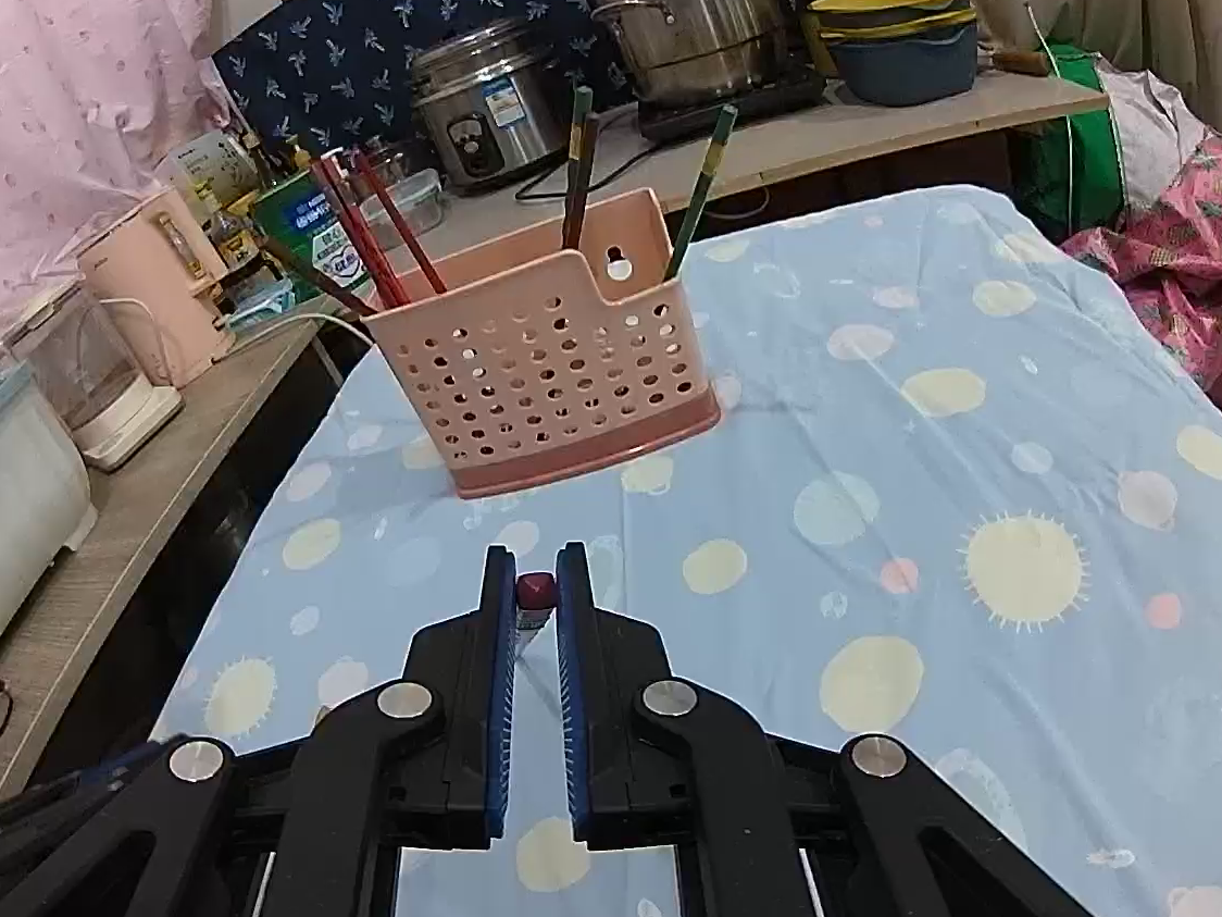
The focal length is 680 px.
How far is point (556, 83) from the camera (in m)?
1.028
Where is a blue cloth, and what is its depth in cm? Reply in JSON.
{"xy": [965, 522], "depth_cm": 27.9}
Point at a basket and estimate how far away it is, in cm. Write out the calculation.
Position in the image: (555, 360)
Edge pixels: (410, 401), (687, 304)
Apparent span = sqrt((687 - 410)^2 + (401 - 304)^2) = 293 px
Physical span: about 17.9 cm
Distance = focal length * physical span / apparent span = 680 * 17.9 / 293 = 41.5 cm
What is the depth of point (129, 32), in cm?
97.9
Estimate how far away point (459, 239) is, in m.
0.930
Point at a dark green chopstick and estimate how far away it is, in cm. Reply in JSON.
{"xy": [682, 242], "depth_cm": 35.6}
